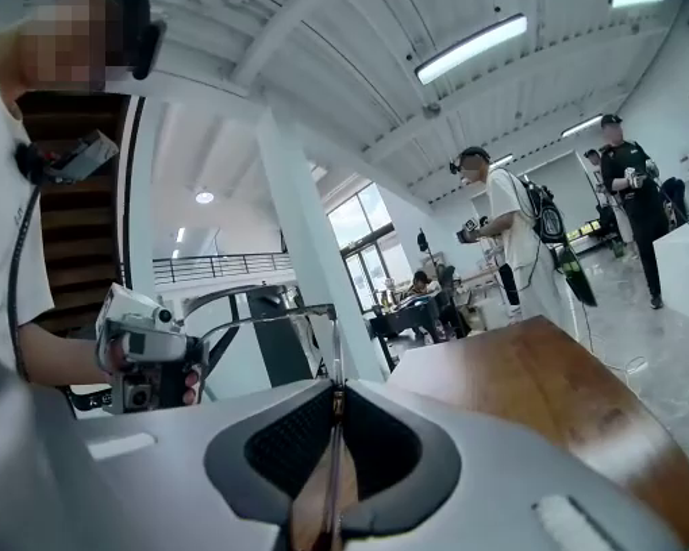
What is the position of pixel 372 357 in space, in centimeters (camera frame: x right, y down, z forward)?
(17.0, 49.6, 117.8)

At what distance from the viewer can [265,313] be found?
124.5 centimetres

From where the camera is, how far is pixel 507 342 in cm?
57.6

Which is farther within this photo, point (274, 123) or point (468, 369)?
point (274, 123)

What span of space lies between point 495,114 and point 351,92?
242.9 cm

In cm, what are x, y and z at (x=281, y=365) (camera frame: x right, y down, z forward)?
(-39.5, 56.7, 118.6)

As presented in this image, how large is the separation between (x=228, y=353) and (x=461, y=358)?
1.139 metres

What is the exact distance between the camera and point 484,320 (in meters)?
2.436

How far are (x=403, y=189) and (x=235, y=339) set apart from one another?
3.750m

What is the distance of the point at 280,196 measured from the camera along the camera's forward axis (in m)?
1.288

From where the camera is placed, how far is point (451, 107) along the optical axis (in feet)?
5.970

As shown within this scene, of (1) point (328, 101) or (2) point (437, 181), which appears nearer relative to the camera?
(1) point (328, 101)

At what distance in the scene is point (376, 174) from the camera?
9.406 ft

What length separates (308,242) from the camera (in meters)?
1.165

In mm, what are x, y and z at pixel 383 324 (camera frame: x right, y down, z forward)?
(307, 391, 1577)

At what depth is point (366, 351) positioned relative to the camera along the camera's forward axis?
3.821 feet

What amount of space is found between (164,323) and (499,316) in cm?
331.1

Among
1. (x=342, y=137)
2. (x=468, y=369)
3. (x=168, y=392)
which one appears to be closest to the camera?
(x=168, y=392)

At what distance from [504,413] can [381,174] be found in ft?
10.500

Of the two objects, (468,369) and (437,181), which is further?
(437,181)

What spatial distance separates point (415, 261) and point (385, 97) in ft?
14.693

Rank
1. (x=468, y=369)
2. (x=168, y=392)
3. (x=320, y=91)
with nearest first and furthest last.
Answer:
(x=168, y=392) → (x=468, y=369) → (x=320, y=91)

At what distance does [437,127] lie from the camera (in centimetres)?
222.6
